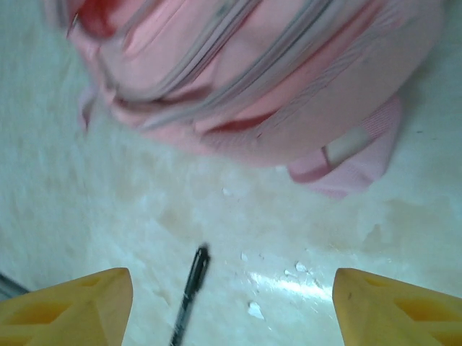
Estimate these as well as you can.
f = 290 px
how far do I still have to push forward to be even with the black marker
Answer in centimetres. 12.6
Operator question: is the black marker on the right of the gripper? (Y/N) N
